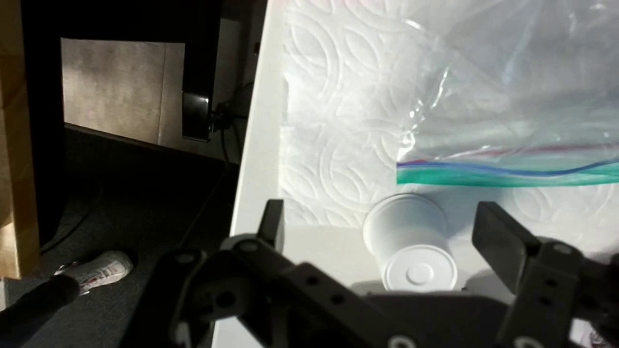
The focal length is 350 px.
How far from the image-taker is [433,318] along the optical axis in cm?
8.7

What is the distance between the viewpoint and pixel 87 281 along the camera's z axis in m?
1.304

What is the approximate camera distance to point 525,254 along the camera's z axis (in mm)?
124

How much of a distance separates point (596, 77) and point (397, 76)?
105 mm

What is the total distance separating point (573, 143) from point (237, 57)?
41.98 inches

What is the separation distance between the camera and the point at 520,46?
0.189 metres

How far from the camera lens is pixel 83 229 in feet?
4.384

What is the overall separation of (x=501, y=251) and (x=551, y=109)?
0.350 ft

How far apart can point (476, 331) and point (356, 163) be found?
0.456ft

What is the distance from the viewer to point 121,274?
133.3 centimetres

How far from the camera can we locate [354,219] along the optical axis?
0.742ft

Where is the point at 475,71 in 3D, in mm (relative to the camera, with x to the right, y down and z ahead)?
(89, -57, 194)

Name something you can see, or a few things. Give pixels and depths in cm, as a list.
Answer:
- white coffee pod (410, 241): 18.4 cm
- zip bag (522, 115): 19.9 cm
- paper towel (333, 145): 21.2 cm

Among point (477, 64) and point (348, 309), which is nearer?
point (348, 309)

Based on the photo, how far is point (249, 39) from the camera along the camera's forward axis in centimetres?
110.9

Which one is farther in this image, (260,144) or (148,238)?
(148,238)

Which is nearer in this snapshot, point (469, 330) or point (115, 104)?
point (469, 330)

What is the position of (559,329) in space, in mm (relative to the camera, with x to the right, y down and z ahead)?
(51, 32, 74)
